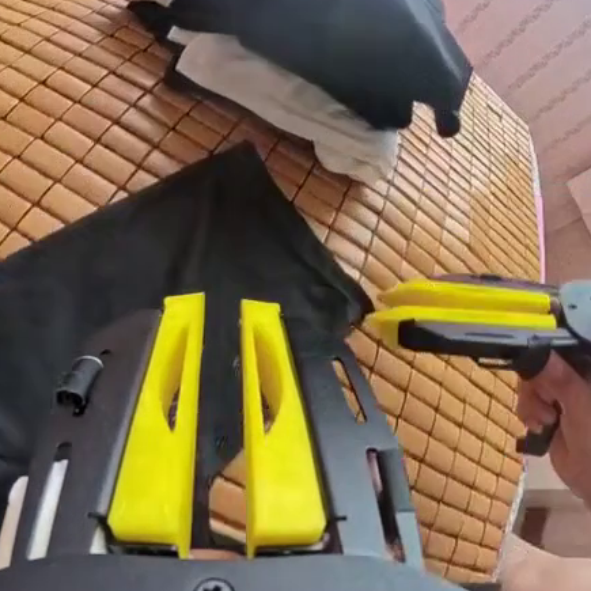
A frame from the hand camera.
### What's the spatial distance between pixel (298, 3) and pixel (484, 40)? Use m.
about 1.150 m

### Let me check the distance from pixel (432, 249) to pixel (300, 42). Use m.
about 0.236 m

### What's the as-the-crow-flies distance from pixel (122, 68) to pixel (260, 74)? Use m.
about 0.125 m

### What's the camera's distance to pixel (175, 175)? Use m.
about 0.273 m

